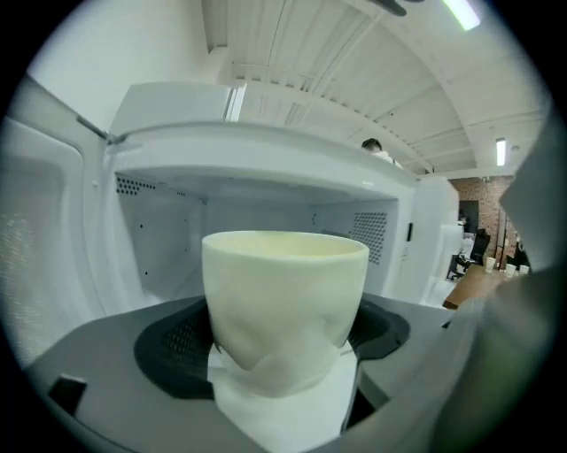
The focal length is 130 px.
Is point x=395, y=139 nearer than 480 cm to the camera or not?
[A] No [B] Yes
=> [B]
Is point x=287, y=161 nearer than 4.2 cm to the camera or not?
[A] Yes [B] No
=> [B]
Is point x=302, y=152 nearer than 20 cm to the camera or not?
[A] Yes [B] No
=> [A]
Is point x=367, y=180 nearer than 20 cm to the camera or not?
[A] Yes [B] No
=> [A]
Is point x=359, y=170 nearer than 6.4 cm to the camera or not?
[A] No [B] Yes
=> [A]
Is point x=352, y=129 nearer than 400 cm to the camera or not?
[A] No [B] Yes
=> [B]
